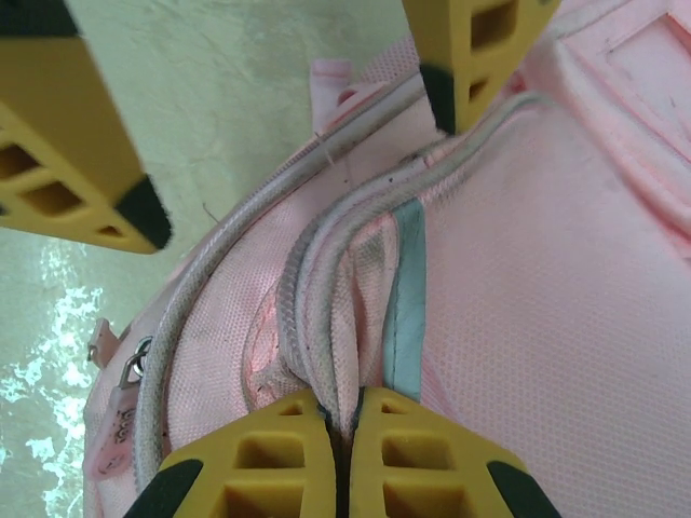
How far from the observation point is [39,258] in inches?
8.59

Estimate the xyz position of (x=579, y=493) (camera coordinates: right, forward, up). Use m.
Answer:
(0.065, 0.115, -0.065)

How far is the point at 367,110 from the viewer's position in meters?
0.141

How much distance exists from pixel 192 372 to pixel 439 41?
0.095 metres

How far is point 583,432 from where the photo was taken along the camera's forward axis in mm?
122

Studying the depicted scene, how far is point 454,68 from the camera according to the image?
3.77 inches

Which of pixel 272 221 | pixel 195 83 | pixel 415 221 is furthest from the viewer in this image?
pixel 195 83

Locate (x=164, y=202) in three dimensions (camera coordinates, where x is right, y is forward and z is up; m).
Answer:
(-0.100, 0.237, 0.030)

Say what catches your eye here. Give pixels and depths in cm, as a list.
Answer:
- grey trim strip (405,291): 9.3 cm

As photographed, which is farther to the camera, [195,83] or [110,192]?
[195,83]

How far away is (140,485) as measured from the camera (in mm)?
89

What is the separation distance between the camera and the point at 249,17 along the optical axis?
0.287 meters

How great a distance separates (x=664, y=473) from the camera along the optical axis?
0.123 meters

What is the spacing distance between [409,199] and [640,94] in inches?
6.64

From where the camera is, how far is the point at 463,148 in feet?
0.383

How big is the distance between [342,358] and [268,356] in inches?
0.99

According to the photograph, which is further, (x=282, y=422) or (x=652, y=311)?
(x=652, y=311)

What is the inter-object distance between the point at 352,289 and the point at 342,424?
0.025 meters
